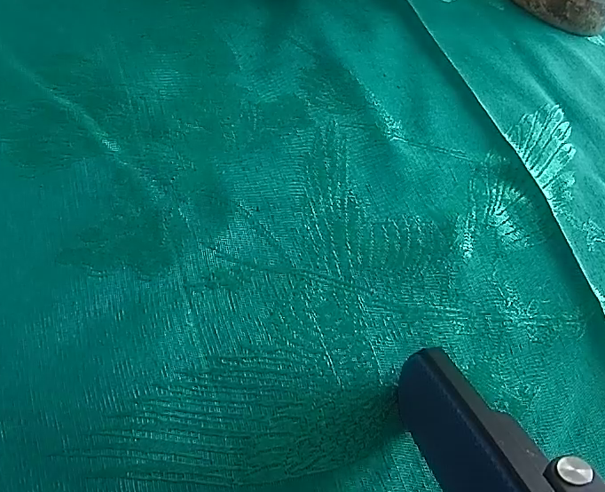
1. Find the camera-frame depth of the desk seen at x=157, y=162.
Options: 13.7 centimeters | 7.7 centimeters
13.7 centimeters
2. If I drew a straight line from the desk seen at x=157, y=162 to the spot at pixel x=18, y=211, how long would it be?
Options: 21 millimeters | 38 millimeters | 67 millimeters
38 millimeters
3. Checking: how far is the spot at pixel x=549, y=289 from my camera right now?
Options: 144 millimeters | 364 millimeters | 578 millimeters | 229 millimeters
144 millimeters
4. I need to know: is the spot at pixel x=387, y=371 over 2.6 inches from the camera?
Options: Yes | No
Yes
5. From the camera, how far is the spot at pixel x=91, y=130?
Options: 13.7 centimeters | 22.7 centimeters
13.7 centimeters
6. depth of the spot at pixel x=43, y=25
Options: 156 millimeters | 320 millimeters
156 millimeters
